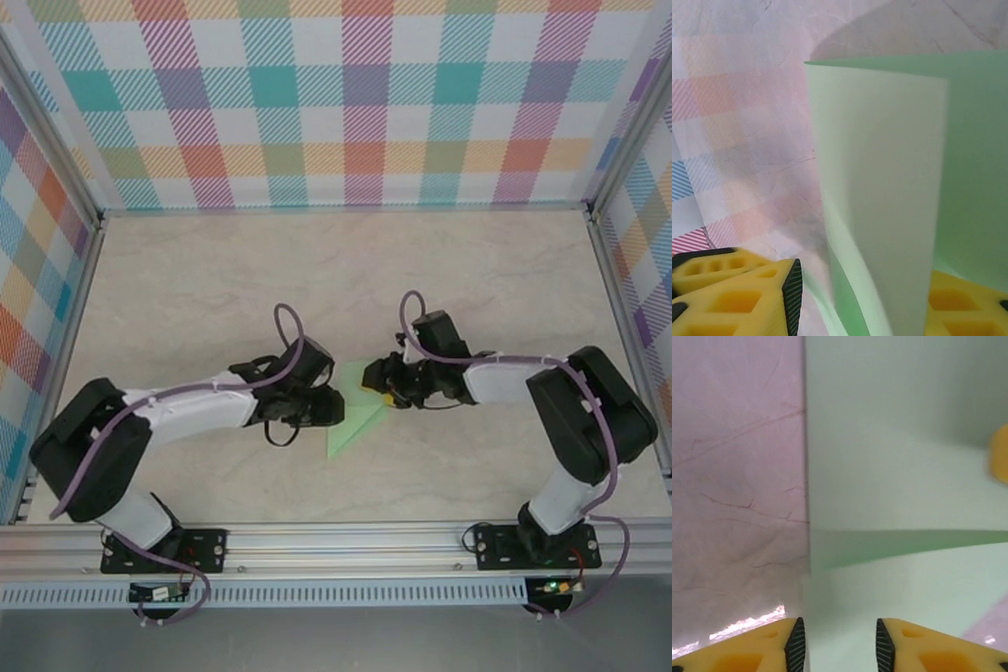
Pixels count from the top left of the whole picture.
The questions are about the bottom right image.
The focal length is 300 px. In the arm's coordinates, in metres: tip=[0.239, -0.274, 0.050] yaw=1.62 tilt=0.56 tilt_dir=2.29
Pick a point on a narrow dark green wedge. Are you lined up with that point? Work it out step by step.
Narrow dark green wedge: pixel (925, 542)
Where the gripper would land: (804, 599)
Error right in the image: about 0.060 m
Error up in the image: about 0.019 m
Image right, in the arm's axes = (cos(yaw), sin(yaw)) = (cos(1.62), sin(1.62)) = (-0.049, 0.999)
Image up, in the arm's axes = (-sin(yaw), cos(yaw)) = (-0.999, -0.049)
Move = error right * image right + error up * image up = 0.060 * (-0.049, 0.999) + 0.019 * (-0.999, -0.049) = (-0.022, 0.059) m
New position = tip + move = (0.239, -0.274) + (-0.022, 0.059) = (0.217, -0.215) m
Length of the move = sqrt((-0.022)^2 + 0.059^2) = 0.063 m
Lined up (within 0.02 m)? 0.063 >= 0.02, so no
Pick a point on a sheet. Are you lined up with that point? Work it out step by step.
Sheet: pixel (918, 450)
Where the gripper would land: (804, 599)
Error right in the image: about 0.053 m
Error up in the image: about 0.060 m
Image right, in the arm's axes = (cos(yaw), sin(yaw)) = (cos(1.62), sin(1.62)) = (-0.049, 0.999)
Image up, in the arm's axes = (-sin(yaw), cos(yaw)) = (-0.999, -0.049)
Move = error right * image right + error up * image up = 0.053 * (-0.049, 0.999) + 0.060 * (-0.999, -0.049) = (-0.063, 0.050) m
New position = tip + move = (0.239, -0.274) + (-0.063, 0.050) = (0.176, -0.224) m
Length of the move = sqrt((-0.063)^2 + 0.050^2) = 0.080 m
Lined up (within 0.02 m)? 0.080 >= 0.02, so no
